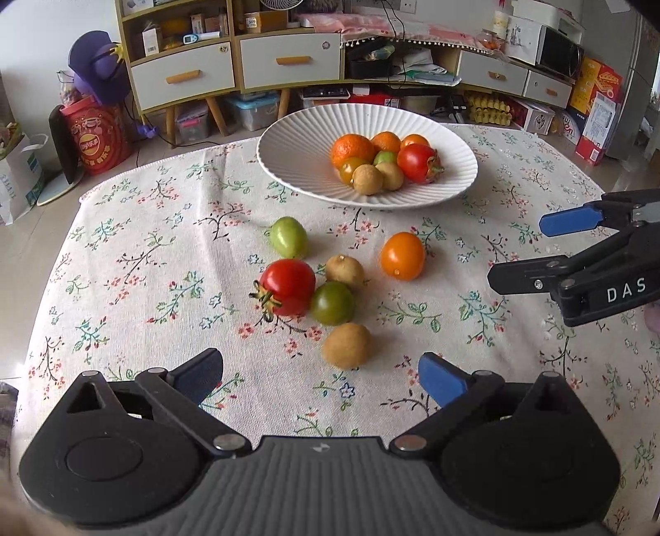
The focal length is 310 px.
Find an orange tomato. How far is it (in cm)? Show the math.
Pixel: (402, 256)
Edges: (398, 280), (407, 232)
Apparent size = √((407 - 398)² + (280 - 232)²) = 49 px
Physical size ≈ 3.5 cm
Distance = focal length × physical size / apparent size = 310 × 3.5 / 49 = 22.1 cm
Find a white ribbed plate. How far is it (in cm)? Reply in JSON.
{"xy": [297, 165], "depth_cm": 26.8}
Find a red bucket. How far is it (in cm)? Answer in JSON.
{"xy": [99, 136], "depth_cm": 86.2}
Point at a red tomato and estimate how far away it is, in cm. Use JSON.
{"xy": [419, 163], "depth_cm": 23.4}
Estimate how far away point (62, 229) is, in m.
0.778
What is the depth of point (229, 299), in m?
0.207
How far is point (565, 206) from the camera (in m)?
0.290
